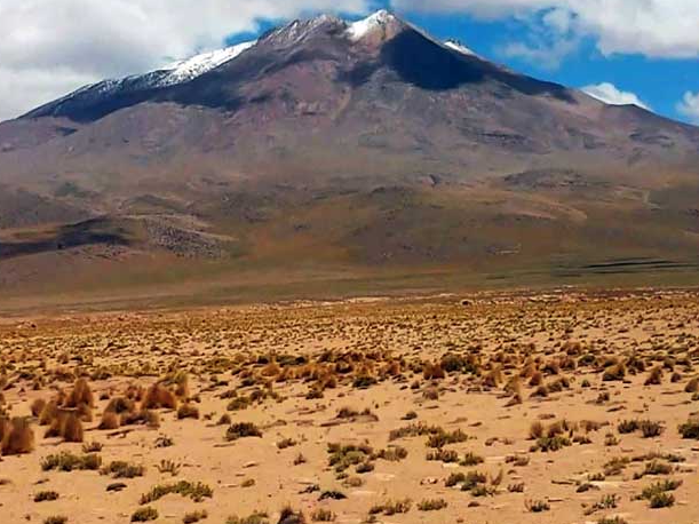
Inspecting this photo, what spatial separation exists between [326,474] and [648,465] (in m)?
4.37

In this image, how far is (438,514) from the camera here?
12.2 meters

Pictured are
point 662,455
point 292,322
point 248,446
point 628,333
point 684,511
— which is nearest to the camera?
point 684,511

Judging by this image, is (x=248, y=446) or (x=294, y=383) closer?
(x=248, y=446)

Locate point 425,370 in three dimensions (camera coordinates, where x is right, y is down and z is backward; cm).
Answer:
(192, 275, -2701)

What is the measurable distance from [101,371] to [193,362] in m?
4.00

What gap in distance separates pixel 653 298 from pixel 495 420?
58883 millimetres

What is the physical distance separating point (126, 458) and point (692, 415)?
951 centimetres

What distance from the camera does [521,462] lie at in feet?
48.8

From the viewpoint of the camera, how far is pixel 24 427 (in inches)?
711

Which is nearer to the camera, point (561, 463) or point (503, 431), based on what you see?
point (561, 463)

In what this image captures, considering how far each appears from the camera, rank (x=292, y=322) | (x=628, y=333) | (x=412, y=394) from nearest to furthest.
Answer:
1. (x=412, y=394)
2. (x=628, y=333)
3. (x=292, y=322)

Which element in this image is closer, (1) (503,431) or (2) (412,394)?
(1) (503,431)

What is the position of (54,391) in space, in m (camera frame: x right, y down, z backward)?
(-7.59, 3.34, -27.09)

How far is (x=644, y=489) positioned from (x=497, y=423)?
630 centimetres

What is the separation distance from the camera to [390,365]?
28879mm

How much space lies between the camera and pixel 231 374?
97.5 feet

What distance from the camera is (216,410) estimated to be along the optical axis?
2255 centimetres

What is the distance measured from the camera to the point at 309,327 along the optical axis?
179 feet

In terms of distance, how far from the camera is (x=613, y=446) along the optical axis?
15.8m

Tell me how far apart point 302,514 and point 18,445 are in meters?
7.17

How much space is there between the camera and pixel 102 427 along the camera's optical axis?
20.0 meters

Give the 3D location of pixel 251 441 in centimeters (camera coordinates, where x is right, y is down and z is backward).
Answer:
(-170, 309, -1825)
